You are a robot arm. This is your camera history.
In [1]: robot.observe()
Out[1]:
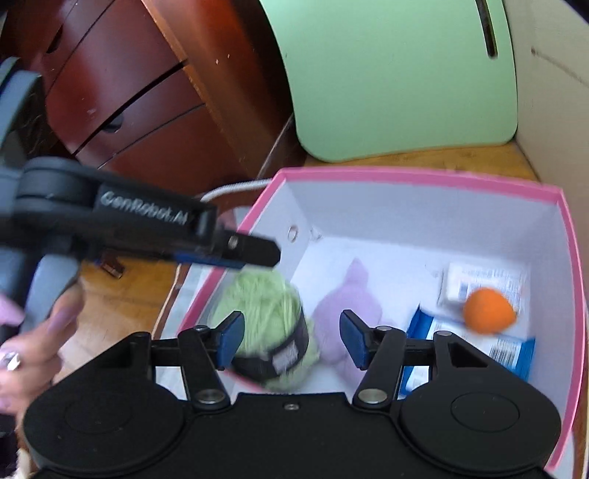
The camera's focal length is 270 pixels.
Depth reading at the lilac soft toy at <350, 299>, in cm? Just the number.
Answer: 24.3
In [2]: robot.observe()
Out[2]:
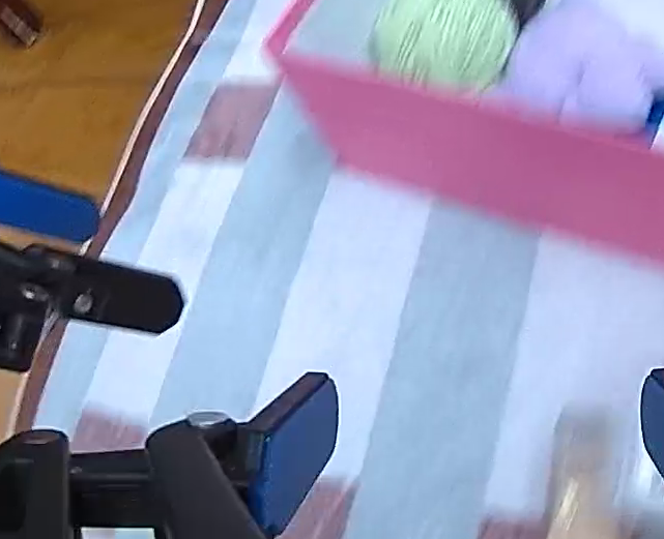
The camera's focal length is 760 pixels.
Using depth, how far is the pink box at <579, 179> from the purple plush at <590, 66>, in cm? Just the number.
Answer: 8.9
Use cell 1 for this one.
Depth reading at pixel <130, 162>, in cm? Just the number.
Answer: 36.2
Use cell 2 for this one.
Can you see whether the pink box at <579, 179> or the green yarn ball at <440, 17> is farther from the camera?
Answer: green yarn ball
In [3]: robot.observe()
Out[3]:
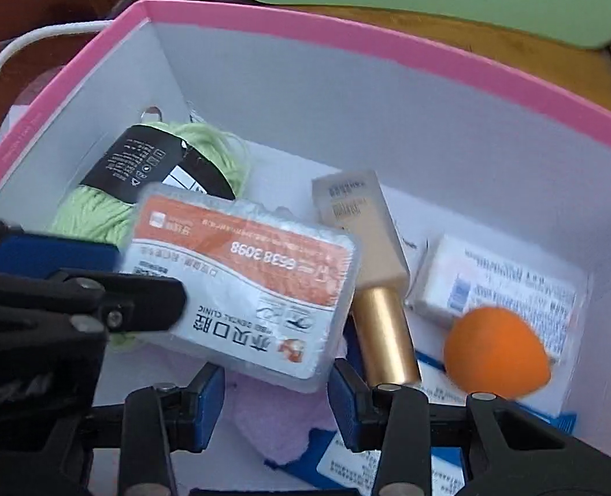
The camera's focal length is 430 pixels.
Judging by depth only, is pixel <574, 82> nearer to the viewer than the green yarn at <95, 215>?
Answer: No.
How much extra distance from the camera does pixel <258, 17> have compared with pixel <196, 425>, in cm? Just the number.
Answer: 8.0
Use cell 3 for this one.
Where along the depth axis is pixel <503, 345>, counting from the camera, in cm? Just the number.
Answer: 15.2
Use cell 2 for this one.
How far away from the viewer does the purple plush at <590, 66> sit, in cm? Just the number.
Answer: 35.5
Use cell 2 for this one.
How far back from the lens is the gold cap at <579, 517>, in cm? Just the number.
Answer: 27.2
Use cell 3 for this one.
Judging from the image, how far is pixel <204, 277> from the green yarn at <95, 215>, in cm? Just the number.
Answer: 6.4
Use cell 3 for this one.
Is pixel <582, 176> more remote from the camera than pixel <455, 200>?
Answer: No.
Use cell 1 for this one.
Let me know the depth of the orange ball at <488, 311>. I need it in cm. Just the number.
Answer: 16.7
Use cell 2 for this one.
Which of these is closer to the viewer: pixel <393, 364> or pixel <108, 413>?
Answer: pixel <393, 364>
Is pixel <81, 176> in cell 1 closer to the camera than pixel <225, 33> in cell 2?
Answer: Yes.
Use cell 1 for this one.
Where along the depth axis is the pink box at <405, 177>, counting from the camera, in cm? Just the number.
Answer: 21.1
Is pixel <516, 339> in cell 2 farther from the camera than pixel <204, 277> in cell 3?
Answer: Yes.
